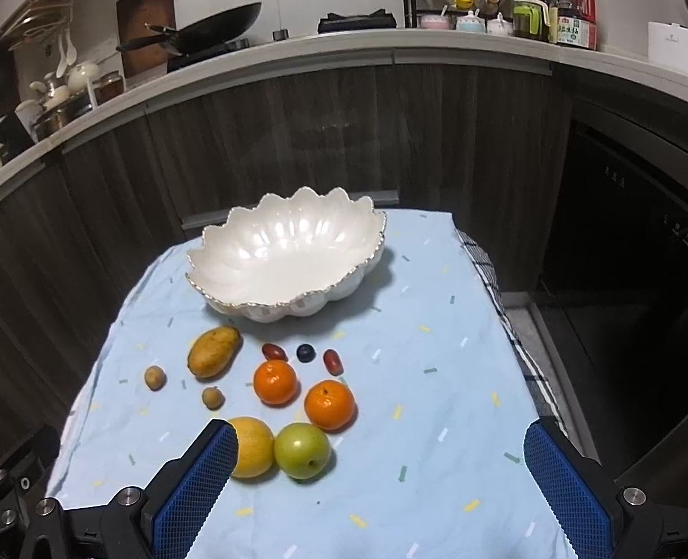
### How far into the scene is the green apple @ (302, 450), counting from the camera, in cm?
About 25.3 cm.

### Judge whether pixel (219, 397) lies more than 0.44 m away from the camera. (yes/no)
No.

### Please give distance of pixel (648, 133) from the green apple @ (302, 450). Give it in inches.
About 25.6 in.

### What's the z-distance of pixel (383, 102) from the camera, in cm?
About 68.5 cm.

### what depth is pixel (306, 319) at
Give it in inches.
About 17.1 in.

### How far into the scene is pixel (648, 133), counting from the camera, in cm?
About 36.2 cm.

